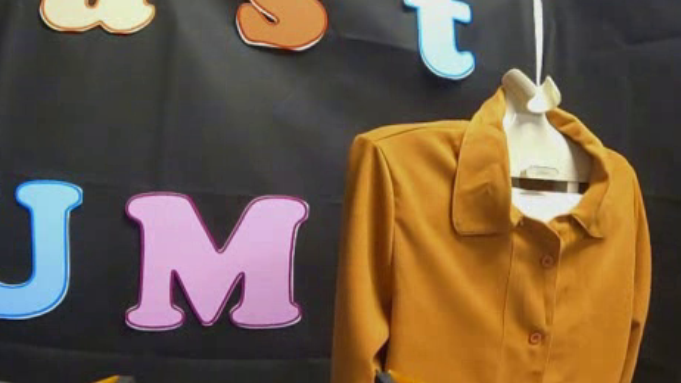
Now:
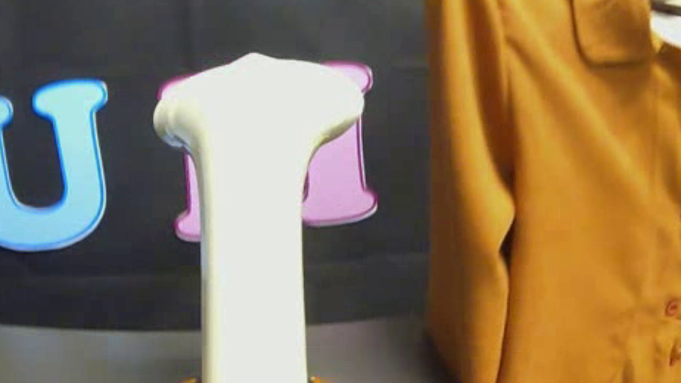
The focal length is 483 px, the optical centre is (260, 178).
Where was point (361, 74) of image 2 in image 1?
[299, 207]
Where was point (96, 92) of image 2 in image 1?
[73, 194]
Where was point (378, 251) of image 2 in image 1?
[299, 353]
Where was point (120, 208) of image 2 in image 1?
[79, 295]
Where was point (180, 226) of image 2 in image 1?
[130, 316]
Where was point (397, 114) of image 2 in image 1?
[325, 240]
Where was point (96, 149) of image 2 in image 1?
[66, 242]
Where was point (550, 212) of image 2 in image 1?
[416, 336]
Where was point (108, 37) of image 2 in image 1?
[90, 147]
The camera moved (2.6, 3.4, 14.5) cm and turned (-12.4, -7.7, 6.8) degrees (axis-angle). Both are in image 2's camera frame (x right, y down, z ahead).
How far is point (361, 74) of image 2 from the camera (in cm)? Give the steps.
In image 1: (299, 207)
Lens distortion: too large to triangulate
Depth by eye ≈ 81.4 cm
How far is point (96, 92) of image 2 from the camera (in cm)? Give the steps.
In image 1: (73, 194)
Lens distortion: too large to triangulate
Depth by eye ≈ 74.8 cm
